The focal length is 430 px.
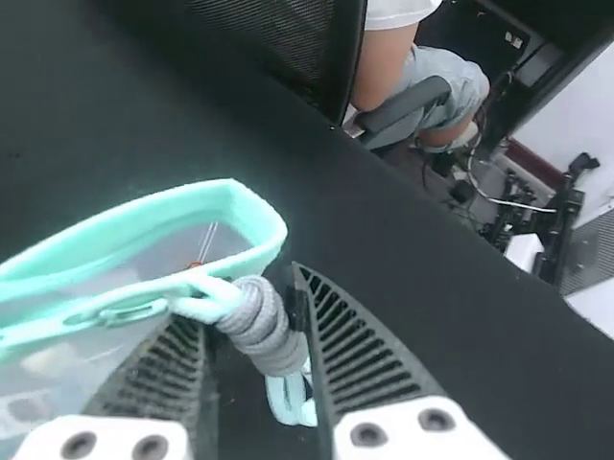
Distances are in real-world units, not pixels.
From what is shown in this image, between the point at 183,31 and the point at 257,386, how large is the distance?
38.8cm

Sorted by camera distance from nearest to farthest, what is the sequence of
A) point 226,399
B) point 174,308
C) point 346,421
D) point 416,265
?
1. point 346,421
2. point 174,308
3. point 226,399
4. point 416,265

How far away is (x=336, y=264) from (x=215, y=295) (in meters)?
0.28

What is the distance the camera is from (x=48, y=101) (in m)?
0.39

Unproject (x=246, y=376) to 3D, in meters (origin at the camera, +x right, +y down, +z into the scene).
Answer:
(-0.040, 0.110, 0.313)

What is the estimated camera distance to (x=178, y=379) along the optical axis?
92 millimetres

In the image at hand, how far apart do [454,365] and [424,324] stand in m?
0.04

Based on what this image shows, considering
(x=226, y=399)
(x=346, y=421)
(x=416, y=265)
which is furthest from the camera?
(x=416, y=265)

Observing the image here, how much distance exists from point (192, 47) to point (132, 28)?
0.209ft

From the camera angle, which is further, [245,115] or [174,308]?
[245,115]

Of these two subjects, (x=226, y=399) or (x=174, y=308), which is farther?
(x=226, y=399)

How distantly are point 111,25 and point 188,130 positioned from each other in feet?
0.51

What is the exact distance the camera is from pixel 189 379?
92mm

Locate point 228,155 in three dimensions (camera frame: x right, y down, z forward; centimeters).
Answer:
(-6.9, -6.5, 41.5)

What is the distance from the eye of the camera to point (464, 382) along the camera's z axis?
363 mm

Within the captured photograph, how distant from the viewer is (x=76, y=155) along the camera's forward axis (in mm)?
371

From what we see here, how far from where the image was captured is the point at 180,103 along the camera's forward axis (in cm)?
43.2

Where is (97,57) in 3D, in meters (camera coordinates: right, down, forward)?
(-0.202, -0.165, 0.433)

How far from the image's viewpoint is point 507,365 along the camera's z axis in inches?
15.05

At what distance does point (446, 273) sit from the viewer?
413 millimetres

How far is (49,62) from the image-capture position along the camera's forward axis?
413 millimetres

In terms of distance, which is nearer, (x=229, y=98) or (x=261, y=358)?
(x=261, y=358)

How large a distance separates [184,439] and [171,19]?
51.1 centimetres
